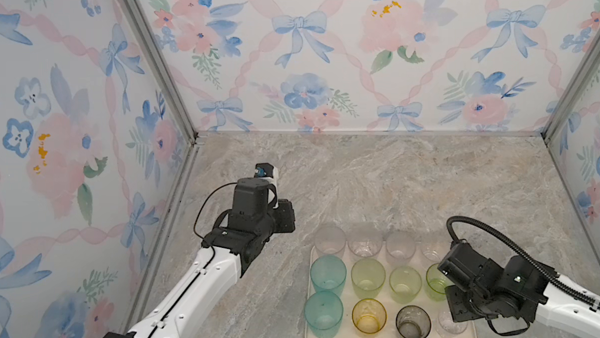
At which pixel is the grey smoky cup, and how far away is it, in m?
(413, 325), 0.845 m
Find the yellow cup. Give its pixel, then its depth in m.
(369, 317), 0.857 m
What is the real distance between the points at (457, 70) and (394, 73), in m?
0.185
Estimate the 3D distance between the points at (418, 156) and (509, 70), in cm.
36.6
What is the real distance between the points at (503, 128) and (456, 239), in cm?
71.4
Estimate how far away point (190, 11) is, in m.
0.959
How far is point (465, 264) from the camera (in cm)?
60.2
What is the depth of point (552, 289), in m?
0.517
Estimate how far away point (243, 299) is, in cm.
89.2
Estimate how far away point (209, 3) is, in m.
0.948
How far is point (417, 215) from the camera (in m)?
1.050
